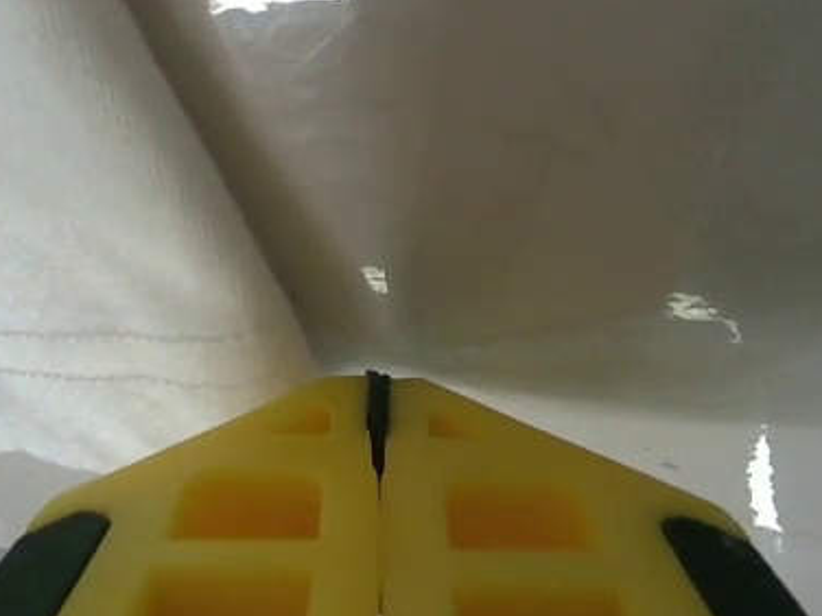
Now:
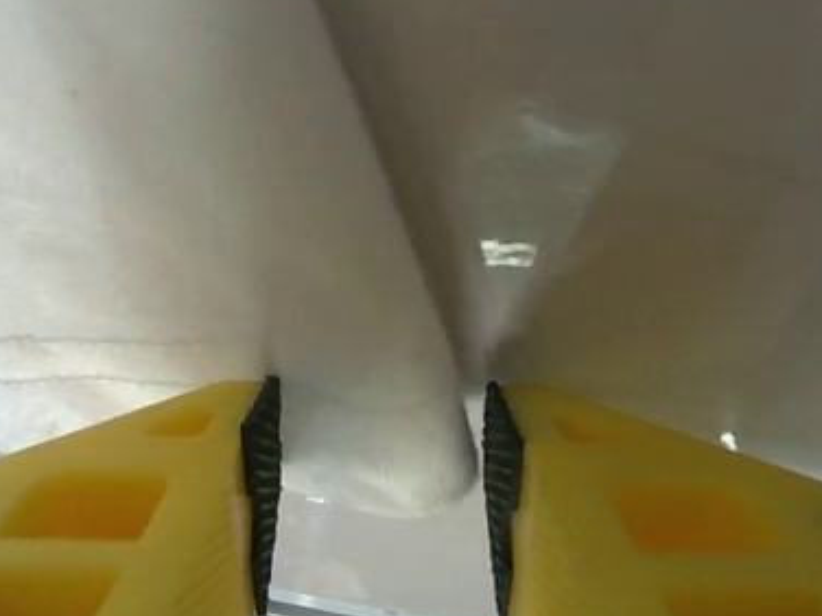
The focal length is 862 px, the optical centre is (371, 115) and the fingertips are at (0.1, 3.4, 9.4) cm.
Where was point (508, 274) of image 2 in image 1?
[341, 244]
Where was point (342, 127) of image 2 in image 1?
[169, 118]
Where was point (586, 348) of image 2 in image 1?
[423, 310]
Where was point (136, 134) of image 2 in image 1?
out of view
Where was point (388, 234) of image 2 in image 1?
[226, 214]
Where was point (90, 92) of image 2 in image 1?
out of view
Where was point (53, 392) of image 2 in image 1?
out of view
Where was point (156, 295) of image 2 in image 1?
[36, 288]
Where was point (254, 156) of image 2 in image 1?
[97, 147]
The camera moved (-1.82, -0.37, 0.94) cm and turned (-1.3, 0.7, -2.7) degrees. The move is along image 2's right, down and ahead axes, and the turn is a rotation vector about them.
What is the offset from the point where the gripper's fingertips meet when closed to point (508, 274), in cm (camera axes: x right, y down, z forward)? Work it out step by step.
Match in image 1: (341, 244)
Lens distortion: small
Corrected for the turn = (341, 244) rotated by (1.3, -0.7, 2.7) degrees = (325, 222)
Disparity in x = 325 - 508 = -183 px
Pixels from centre = 325 - 371 = -46 px
Depth = (focal length * move right - pixels from centre * move ahead) / disparity = (862 * (-1.82) - (-46) * 0.94) / (-183) = (-1568.84 - (-43.24)) / (-183) = -1525.6 / (-183) = 8.3 cm
Right of the camera = (x - centre x) * depth / focal length = (508 - 371) * 8.3 / 862 = 1.3 cm
Down from the camera = (y - centre y) * depth / focal length = (274 - 115) * 8.3 / 862 = 1.5 cm
Offset = (right, down, depth) - fingertips = (1.3, 1.5, 8.3) - (0.1, 3.4, 9.4) = (1.2, -1.9, -1.1) cm
Between the fingers? no
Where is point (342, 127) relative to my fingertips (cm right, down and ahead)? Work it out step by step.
Match in image 1: (169, 118)
Lens distortion: small
Corrected for the turn = (169, 118) rotated by (1.3, -0.7, 2.7) degrees = (158, 89)
Disparity in x = 158 - 342 = -184 px
Pixels from centre = 158 - 371 = -213 px
Depth = (focal length * move right - pixels from centre * move ahead) / disparity = (862 * (-1.82) - (-213) * 0.94) / (-184) = (-1568.84 - (-200.22)) / (-184) = -1368.62 / (-184) = 7.4 cm
Right of the camera = (x - centre x) * depth / focal length = (342 - 371) * 7.4 / 862 = -0.2 cm
Down from the camera = (y - centre y) * depth / focal length = (127 - 115) * 7.4 / 862 = 0.1 cm
Offset = (right, down, depth) - fingertips = (-0.2, 0.1, 7.4) - (0.1, 3.4, 9.4) = (-0.3, -3.3, -2.0) cm
Between the fingers? no
